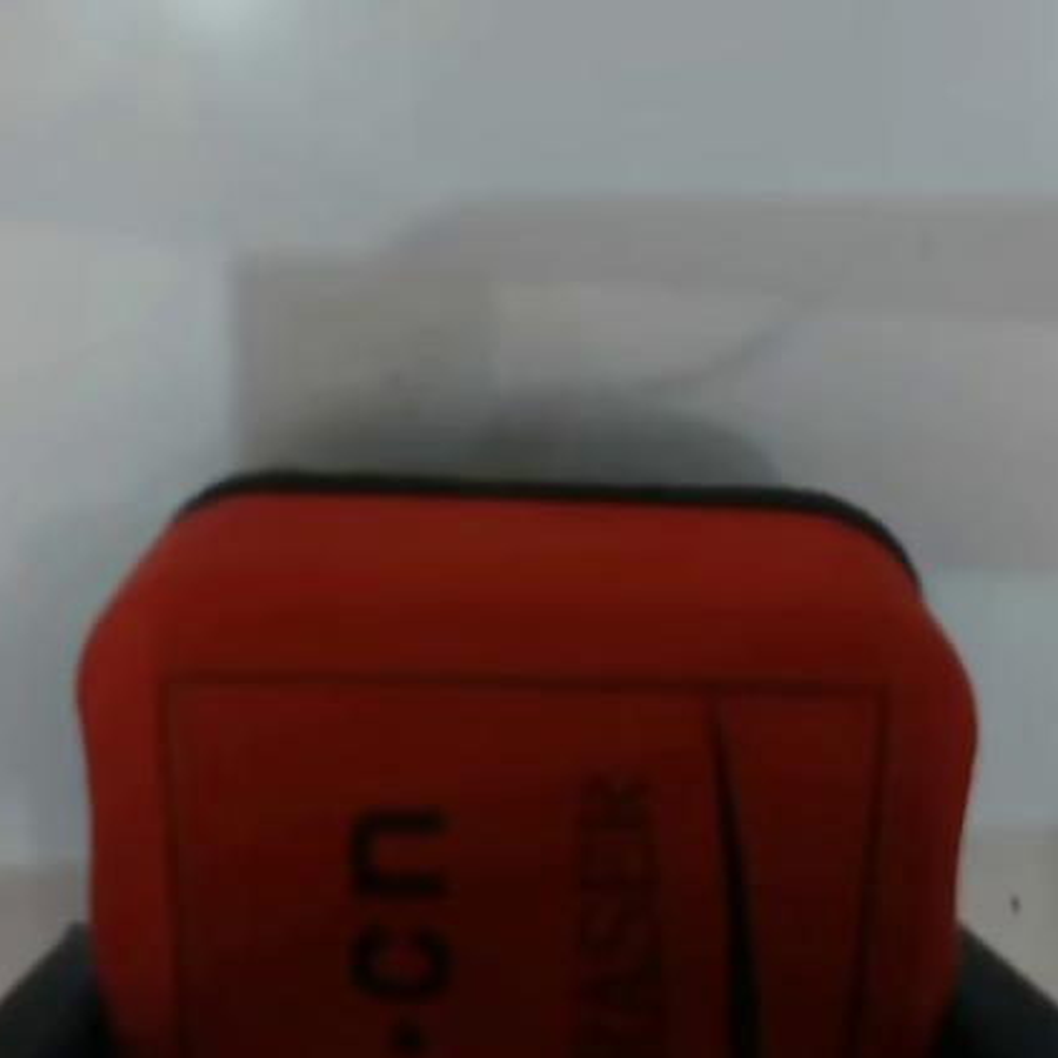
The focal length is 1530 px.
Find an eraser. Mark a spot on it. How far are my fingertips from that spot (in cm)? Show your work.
Where the fingertips would meet: at (497, 987), depth ≈ 12.0 cm
Eraser: at (526, 830), depth ≈ 10.2 cm
Ahead = object depth - fingertip depth = 10.2 - 12.0 = -1.8 cm
Right of the fingertips ≈ 0.2 cm
Down from the fingertips ≈ -1.5 cm
Total distance = √(ahead² + right² + down²) = √((-1.8)² + 0.2² + (-1.5)²) = 2.4 cm
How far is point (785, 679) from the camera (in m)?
0.100
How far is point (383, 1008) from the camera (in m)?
0.104
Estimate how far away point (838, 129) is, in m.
0.137
